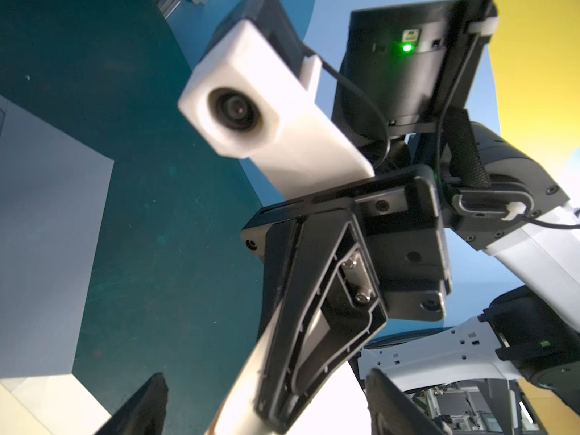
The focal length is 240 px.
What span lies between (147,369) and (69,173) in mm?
204

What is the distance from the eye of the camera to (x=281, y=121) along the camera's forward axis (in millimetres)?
81

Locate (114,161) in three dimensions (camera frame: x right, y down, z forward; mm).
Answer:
(-213, -63, 279)

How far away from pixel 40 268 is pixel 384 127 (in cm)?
28.0

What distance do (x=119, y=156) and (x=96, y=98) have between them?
0.072 metres

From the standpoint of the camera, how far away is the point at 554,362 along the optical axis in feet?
0.979

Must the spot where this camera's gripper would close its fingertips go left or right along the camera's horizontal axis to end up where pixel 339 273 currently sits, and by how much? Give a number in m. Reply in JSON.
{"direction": "right", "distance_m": 0.031}

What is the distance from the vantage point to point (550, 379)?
299 millimetres

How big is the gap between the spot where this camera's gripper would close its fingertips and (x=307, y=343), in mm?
19

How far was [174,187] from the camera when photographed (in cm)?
35.5

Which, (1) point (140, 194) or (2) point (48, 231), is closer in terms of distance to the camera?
(2) point (48, 231)

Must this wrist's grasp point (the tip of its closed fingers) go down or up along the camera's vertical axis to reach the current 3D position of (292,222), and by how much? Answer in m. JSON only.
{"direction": "up", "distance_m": 0.054}

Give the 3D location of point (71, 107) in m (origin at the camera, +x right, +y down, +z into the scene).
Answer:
(-0.243, -0.115, 0.257)

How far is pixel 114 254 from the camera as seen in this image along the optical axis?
0.792ft

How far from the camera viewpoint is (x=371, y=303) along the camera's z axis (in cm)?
11.0

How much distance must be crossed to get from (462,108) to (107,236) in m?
0.315

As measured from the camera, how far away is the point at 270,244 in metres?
0.118

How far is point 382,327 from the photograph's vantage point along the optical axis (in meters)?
0.118

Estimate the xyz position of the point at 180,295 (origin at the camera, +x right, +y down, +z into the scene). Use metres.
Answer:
(-0.143, 0.096, 0.298)

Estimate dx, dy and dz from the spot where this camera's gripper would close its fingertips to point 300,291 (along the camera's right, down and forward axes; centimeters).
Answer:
(1.3, -3.0, 0.2)

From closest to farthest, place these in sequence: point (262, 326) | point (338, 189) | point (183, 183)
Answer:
point (262, 326) < point (338, 189) < point (183, 183)

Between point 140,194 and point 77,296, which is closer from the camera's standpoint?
point 77,296

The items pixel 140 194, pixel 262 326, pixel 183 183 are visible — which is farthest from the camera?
pixel 183 183

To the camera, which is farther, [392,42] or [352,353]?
[392,42]

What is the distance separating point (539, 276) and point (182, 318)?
1.188 ft

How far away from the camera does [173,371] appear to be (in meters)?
0.254

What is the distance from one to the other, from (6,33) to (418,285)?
0.406 m
